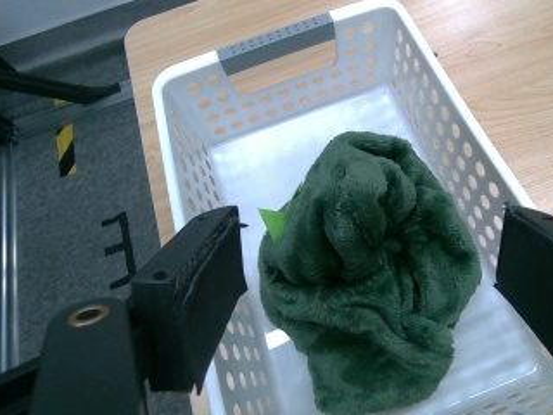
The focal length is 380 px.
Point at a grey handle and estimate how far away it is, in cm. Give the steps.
Position in the image: (279, 44)
Edge pixels: (222, 63), (333, 24)
Span in pixels = sqrt((333 - 222)^2 + (63 - 24)^2) = 118 px
True span: about 7.8 cm
Distance from the camera = focal length * true span / span in pixels = 380 * 7.8 / 118 = 25.1 cm
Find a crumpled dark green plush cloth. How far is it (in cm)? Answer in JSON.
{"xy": [372, 267], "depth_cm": 17.3}
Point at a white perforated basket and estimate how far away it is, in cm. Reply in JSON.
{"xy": [185, 121], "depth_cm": 26.5}
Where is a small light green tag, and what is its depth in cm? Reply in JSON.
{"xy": [272, 222], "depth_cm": 19.5}
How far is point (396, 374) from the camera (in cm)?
18.4
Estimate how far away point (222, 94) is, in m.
0.265
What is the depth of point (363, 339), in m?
0.192
